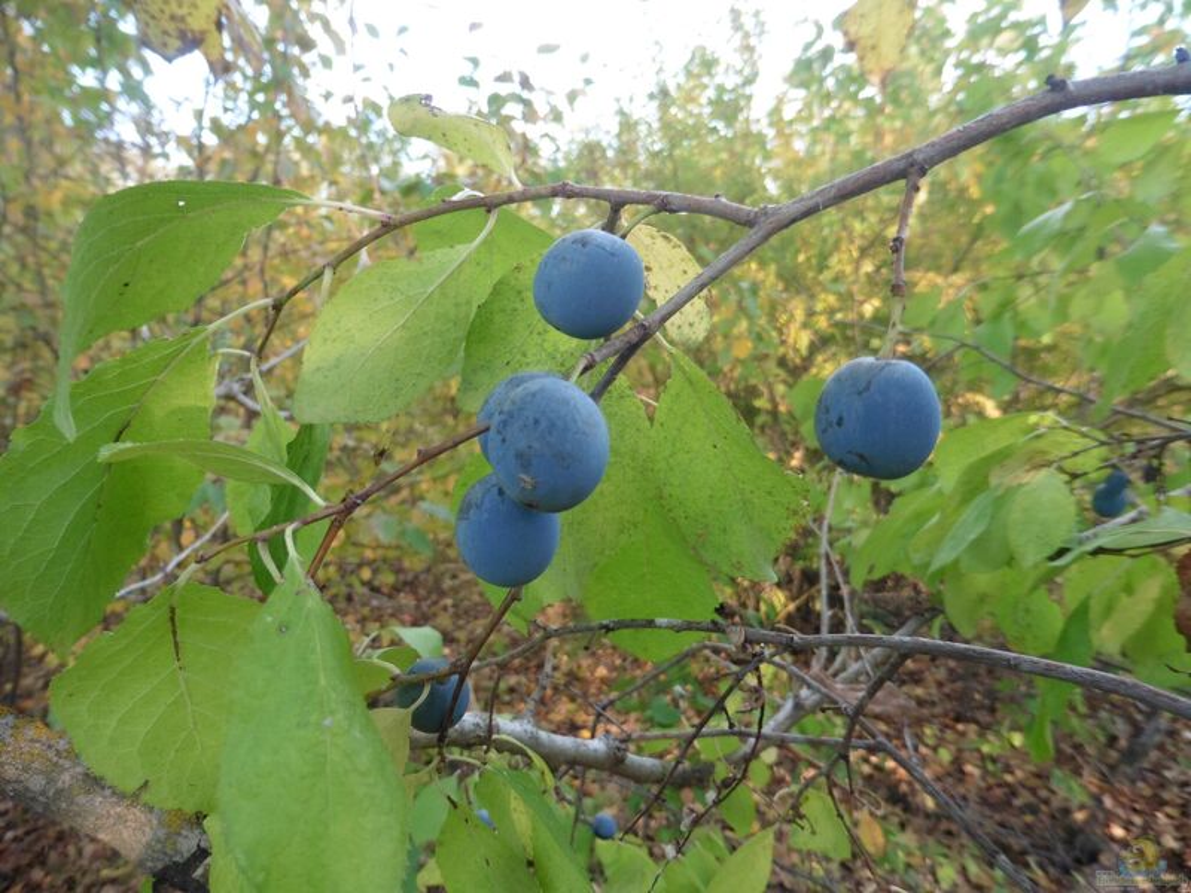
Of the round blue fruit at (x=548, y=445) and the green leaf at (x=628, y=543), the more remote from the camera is the green leaf.
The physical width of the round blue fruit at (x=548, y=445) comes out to 1.4 cm.
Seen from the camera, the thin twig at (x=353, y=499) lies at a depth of 9.2 cm.
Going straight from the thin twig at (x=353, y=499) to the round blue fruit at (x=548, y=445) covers 2.1 cm.
